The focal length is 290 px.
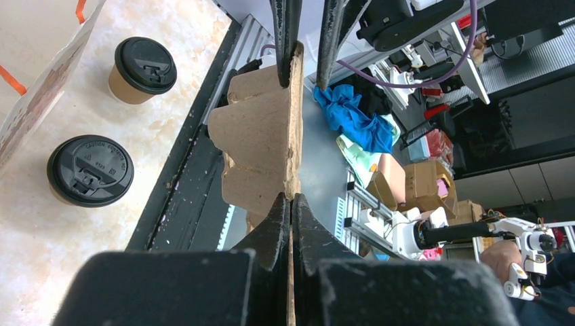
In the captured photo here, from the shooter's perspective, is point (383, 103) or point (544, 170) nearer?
point (383, 103)

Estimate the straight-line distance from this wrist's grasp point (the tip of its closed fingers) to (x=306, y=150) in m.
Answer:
0.68

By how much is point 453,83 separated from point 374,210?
11.711 ft

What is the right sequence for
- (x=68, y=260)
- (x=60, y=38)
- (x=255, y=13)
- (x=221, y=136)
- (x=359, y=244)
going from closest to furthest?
(x=221, y=136), (x=68, y=260), (x=60, y=38), (x=255, y=13), (x=359, y=244)

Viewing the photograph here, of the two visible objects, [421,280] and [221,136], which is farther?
[221,136]

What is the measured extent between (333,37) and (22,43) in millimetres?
498

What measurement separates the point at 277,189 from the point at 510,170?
460.0 cm

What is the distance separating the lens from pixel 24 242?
35.9 centimetres

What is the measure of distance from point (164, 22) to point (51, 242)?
0.45 metres

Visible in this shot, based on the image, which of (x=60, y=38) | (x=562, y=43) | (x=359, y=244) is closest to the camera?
(x=60, y=38)

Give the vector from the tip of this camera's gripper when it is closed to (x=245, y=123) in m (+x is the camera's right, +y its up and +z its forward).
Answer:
(-0.025, 0.040, 0.004)

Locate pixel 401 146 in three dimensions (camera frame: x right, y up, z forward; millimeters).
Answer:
(1309, 200, 3498)

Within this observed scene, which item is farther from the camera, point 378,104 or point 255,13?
point 378,104

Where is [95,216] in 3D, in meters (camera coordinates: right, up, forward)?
(-0.286, -0.078, 0.422)

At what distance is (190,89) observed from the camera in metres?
0.60

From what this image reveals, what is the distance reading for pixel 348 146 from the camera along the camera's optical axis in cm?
95.8

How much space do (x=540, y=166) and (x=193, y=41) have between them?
4.44 metres

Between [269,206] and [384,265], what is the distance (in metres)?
0.12

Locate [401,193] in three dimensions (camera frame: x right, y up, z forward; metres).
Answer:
(0.950, -0.268, 2.554)

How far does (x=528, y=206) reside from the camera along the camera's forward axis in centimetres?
387.8

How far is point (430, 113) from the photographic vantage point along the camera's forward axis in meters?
3.98

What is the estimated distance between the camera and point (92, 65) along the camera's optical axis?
1.547 ft

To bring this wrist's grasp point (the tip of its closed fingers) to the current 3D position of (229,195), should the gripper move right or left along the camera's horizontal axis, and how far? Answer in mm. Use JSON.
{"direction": "left", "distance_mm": 37}

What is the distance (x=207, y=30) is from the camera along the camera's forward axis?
0.68m

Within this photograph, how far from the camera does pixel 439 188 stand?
2.85 m

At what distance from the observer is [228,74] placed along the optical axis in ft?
2.27

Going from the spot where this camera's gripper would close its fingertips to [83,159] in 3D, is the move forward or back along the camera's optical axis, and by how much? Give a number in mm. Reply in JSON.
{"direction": "forward", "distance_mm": 193}
